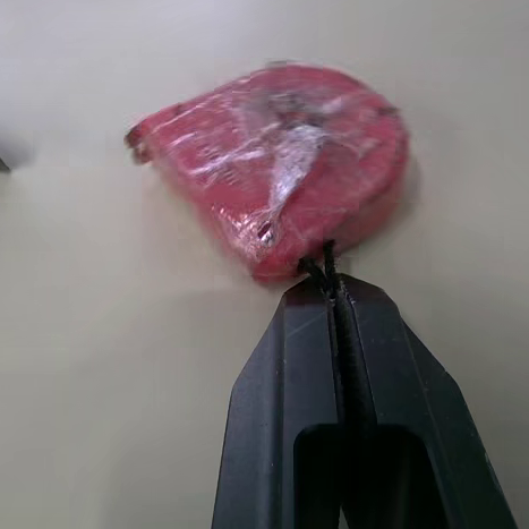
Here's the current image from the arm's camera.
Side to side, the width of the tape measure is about 0.06 meters.
